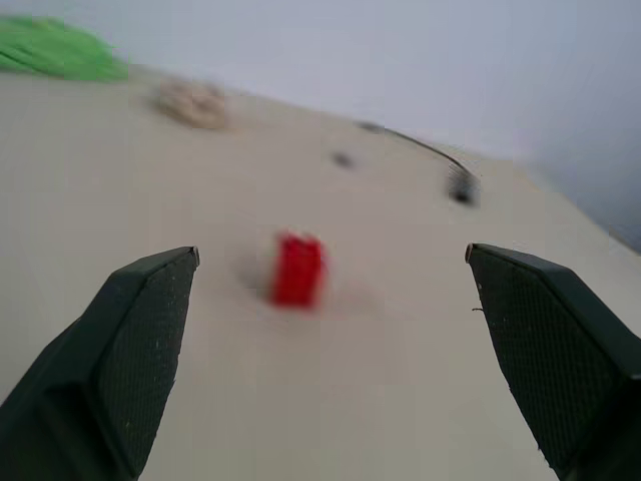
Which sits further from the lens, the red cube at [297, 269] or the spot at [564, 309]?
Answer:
red cube at [297, 269]
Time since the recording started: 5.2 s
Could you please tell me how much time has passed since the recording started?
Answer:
5.2 seconds
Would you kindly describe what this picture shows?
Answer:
A blurry view between two dark gripper fingers shows a pale table with a small red object in the middle, and green, beige and dark items further back near a pale wall.
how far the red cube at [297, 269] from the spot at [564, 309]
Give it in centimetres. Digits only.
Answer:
19.2
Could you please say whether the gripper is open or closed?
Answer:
The gripper is open.
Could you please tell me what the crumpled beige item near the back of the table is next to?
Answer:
It is next to the bright green item at the back left of the table.
